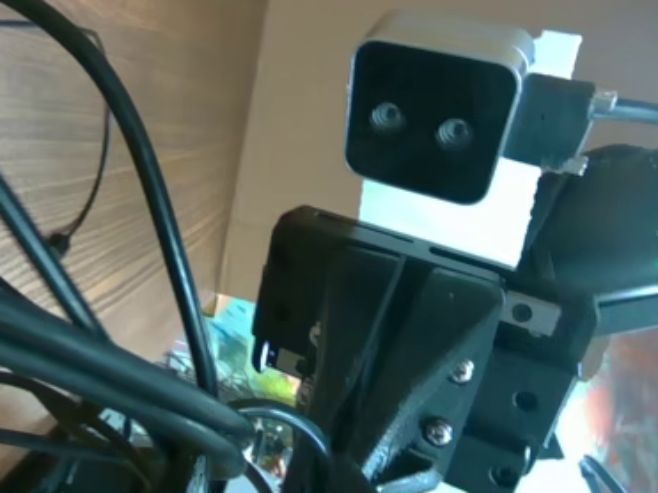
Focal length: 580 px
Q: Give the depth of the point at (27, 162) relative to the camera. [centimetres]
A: 35.6 centimeters
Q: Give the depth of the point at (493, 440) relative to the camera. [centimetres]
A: 17.8 centimeters
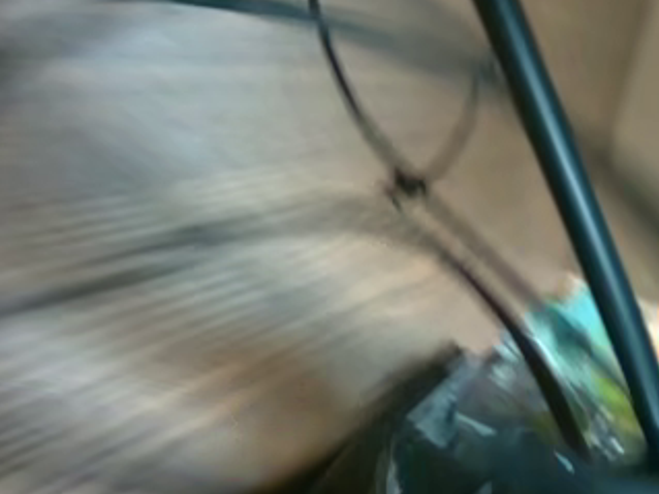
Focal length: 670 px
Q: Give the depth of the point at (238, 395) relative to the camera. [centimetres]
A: 35.4 centimeters
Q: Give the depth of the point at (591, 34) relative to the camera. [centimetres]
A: 59.7 centimeters
